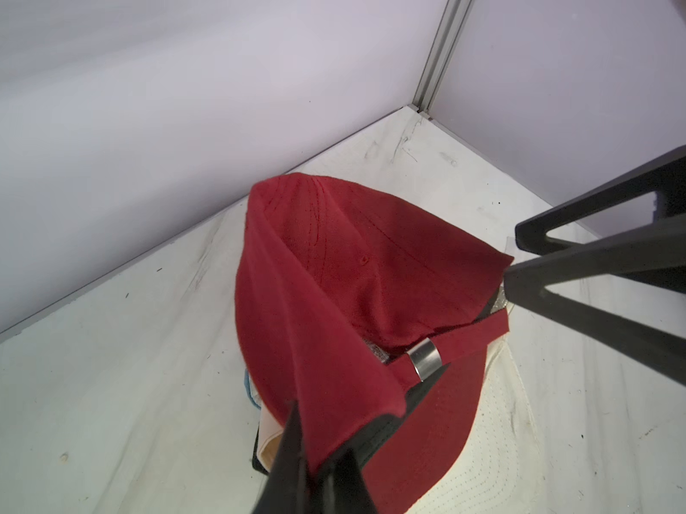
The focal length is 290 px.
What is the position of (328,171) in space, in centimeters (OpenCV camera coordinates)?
(-2.5, -13.0, 46.3)

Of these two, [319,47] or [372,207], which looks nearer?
[372,207]

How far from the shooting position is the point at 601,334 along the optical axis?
0.125 m

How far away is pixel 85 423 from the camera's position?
9.90 inches

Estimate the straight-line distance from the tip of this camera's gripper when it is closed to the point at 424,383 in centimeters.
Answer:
11.3

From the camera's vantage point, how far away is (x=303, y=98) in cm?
39.5

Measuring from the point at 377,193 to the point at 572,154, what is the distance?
47.9cm

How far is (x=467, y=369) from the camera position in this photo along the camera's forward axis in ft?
0.668

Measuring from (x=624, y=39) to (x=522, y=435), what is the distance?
0.479m

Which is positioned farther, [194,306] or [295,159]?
[295,159]

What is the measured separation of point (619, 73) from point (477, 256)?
1.412ft

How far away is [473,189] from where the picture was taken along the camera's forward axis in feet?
1.618

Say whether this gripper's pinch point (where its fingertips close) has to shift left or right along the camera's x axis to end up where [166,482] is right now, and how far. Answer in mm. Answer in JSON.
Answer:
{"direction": "left", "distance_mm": 147}

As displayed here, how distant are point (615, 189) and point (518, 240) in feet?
0.158

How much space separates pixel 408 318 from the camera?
0.197 m

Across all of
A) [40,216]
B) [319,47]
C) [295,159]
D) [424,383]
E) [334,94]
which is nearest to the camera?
[424,383]

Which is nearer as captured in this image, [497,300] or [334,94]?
[497,300]

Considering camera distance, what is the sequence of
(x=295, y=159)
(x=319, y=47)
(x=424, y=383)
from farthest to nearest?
(x=295, y=159), (x=319, y=47), (x=424, y=383)

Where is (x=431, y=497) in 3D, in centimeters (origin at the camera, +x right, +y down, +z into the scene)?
(7.9, 20.4, 27.2)

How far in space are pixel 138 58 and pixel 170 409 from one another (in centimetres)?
30.2

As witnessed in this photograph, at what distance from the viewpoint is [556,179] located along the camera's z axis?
0.542 metres

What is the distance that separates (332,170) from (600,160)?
1.372 ft

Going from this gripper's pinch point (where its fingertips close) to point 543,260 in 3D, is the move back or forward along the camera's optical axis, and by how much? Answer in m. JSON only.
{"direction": "forward", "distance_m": 0.036}

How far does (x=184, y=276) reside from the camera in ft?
1.104

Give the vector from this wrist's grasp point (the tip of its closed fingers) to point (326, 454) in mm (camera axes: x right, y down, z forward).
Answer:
(5, -8, -30)

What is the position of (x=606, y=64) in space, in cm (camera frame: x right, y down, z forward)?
(35.9, -24.8, 42.7)

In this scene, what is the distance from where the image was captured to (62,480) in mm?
230
